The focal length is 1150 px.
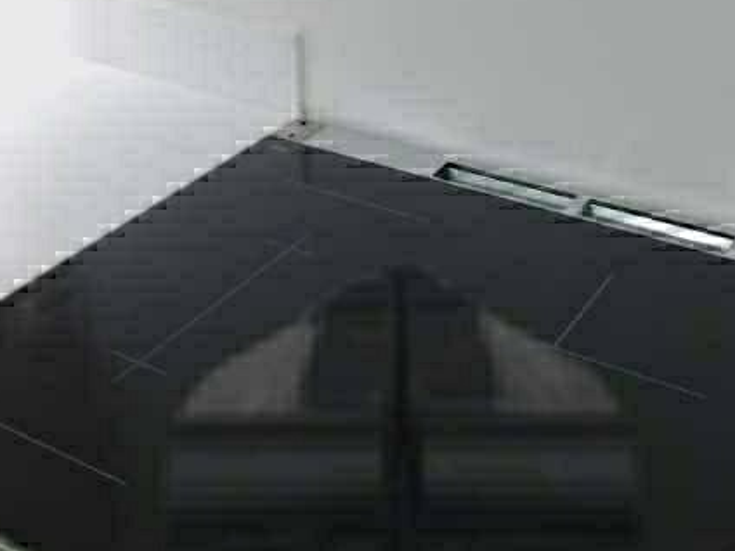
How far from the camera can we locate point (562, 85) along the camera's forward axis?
89.8 centimetres

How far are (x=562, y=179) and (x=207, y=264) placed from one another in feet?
0.979

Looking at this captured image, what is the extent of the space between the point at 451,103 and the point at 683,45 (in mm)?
207

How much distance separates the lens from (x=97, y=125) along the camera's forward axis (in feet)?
3.494

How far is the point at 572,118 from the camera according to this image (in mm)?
908

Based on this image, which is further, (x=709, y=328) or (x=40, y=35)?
(x=40, y=35)

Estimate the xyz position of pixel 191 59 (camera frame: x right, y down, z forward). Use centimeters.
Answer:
(-16.5, -20.2, 108.1)

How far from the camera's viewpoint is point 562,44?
88.0 cm

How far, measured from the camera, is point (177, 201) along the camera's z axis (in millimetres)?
940

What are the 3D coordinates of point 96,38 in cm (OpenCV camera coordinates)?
(-26.5, -23.2, 113.3)

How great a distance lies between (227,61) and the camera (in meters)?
1.059

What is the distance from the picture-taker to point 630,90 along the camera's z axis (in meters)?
0.871

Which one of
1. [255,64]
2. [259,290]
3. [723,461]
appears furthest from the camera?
[255,64]

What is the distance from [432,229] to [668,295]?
19.0 cm

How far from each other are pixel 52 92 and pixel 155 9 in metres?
0.142

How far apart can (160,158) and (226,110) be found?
0.359 ft

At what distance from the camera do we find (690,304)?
0.804 m

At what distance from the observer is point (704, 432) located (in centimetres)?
69.0

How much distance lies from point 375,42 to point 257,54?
5.02 inches

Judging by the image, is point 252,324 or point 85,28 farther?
point 85,28

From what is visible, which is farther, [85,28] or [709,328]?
[85,28]

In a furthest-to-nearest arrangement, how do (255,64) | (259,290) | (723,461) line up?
(255,64)
(259,290)
(723,461)

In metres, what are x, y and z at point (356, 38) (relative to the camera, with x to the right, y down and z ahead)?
(-0.010, -0.201, 0.976)
